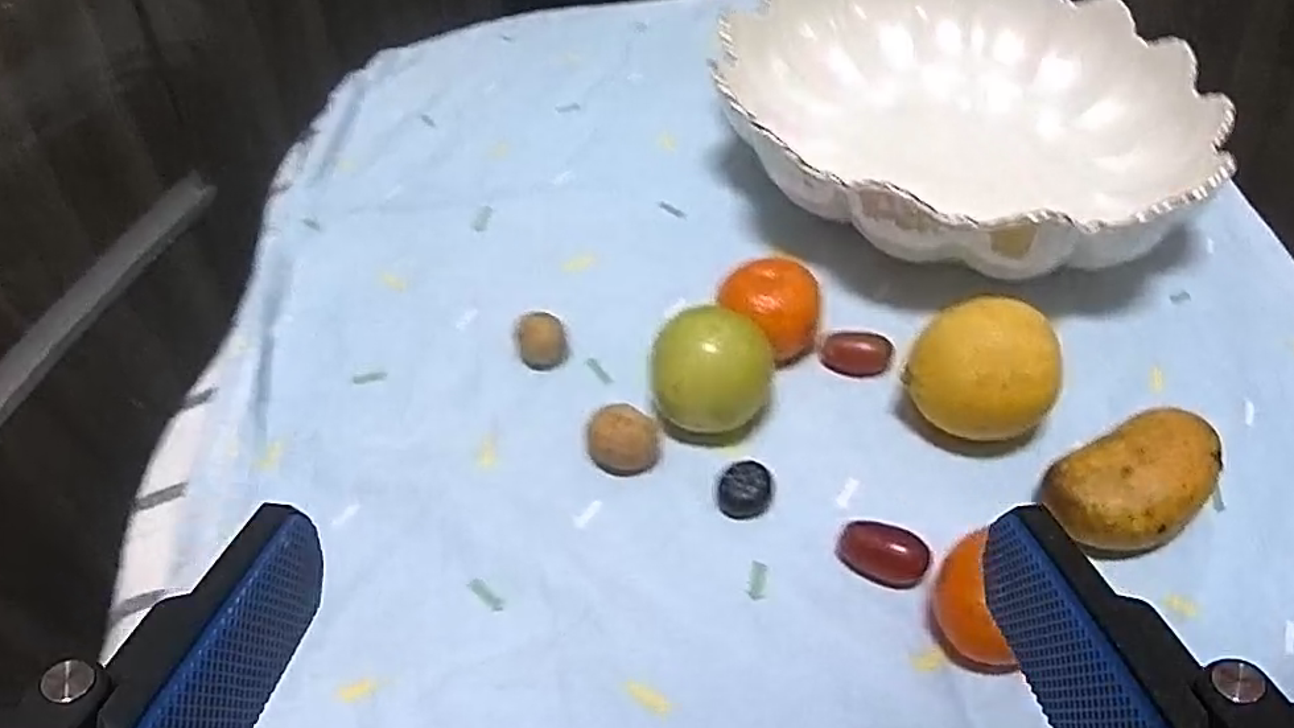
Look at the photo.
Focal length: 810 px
Compared to 20 mm, is the green fruit at column 709, row 369 wider? Reply YES or NO. -> YES
How far would I have to move to get from the dark berry at column 745, row 488 to the green fruit at column 709, row 369 in a straight line? -> 45 mm
Can you see whether the white scalloped bowl or the green fruit at column 709, row 369 is farther from the camera? -> the white scalloped bowl
